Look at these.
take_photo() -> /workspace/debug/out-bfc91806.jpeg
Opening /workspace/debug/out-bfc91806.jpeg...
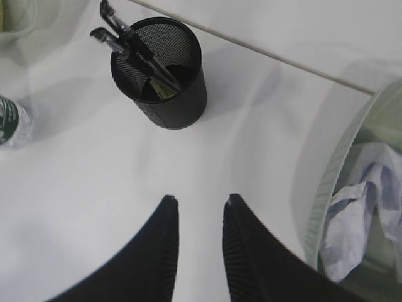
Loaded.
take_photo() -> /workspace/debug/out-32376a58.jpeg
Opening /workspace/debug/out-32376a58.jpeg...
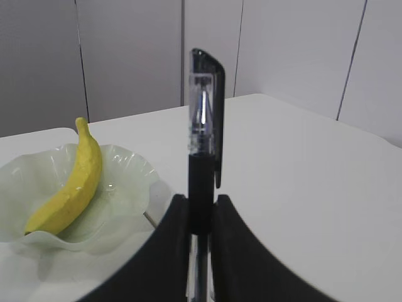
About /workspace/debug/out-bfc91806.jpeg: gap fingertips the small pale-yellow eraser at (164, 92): 10 inches.
